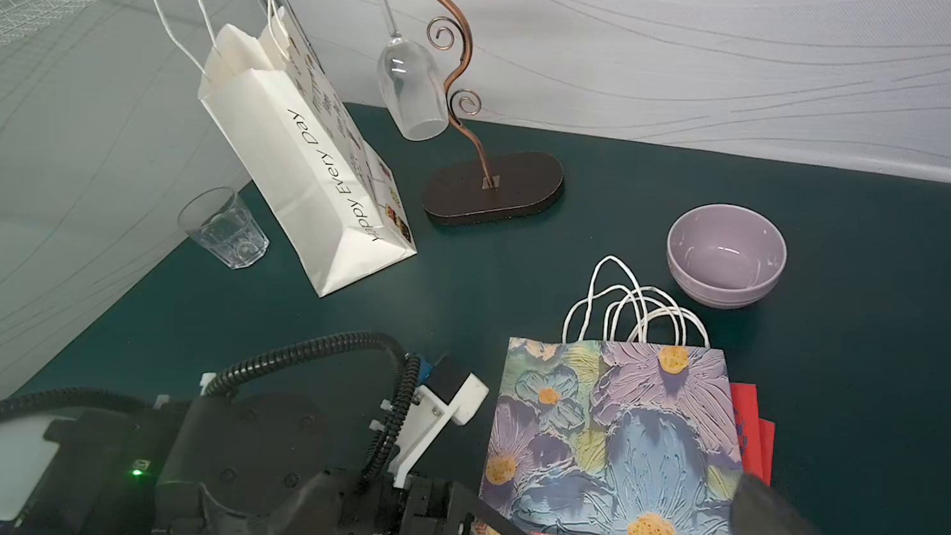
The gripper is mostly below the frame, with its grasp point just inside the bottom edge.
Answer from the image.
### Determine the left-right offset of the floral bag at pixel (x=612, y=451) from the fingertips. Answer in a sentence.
Lining my fingers up with the floral bag at pixel (x=612, y=451) takes a sideways move of 7.0 centimeters to the right.

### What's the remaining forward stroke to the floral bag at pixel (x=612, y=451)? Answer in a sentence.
Only counting the approach direction, the floral bag at pixel (x=612, y=451) is forward of the fingertip plane by 19.8 centimeters.

